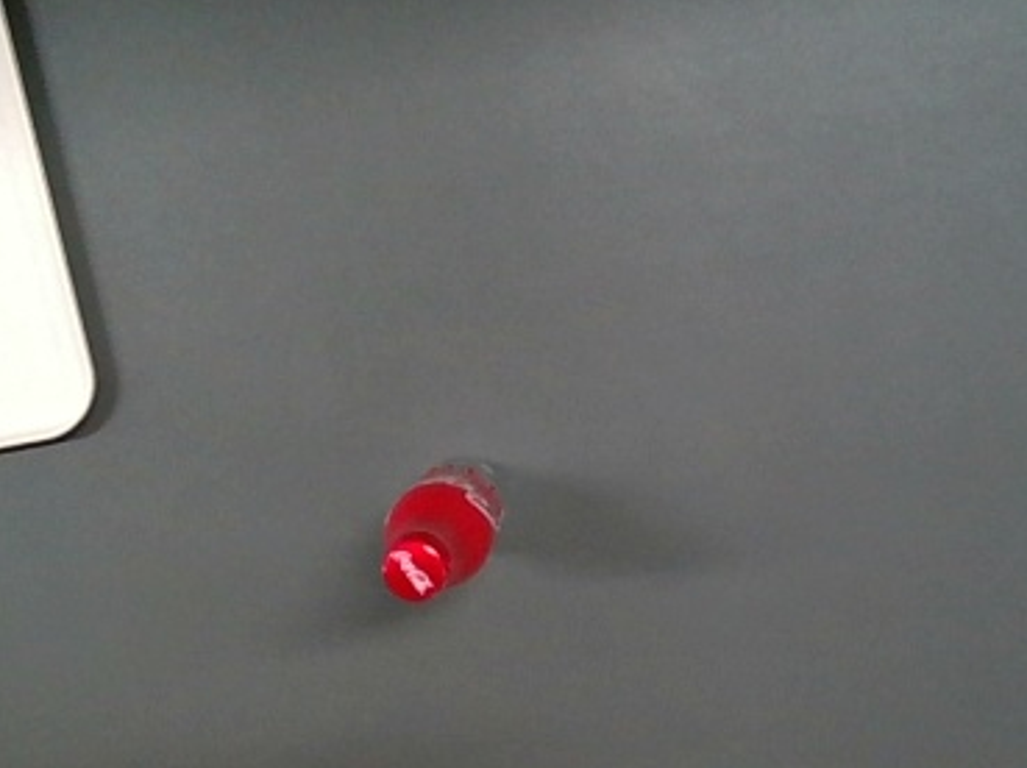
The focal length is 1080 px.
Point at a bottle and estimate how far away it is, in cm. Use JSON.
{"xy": [441, 530], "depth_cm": 49.5}
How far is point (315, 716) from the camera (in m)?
0.639
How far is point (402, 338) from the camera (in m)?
0.607
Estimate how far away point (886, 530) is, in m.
0.626
